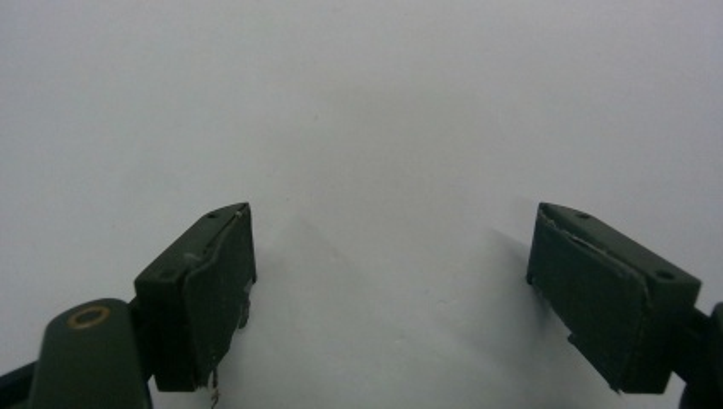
Q1. Which one's further back, point (623, 367) or point (115, 72)?
Options: point (623, 367) | point (115, 72)
A1. point (115, 72)

Q2. Which one's further back, point (519, 290) or point (619, 288)?
Options: point (619, 288) | point (519, 290)
A2. point (519, 290)

Q3. Which one's further back, point (664, 72) or point (391, 171)?
Options: point (391, 171) | point (664, 72)
A3. point (664, 72)

Q4. What is the depth value of point (135, 186)?
Options: 123 mm | 64 mm
A4. 123 mm

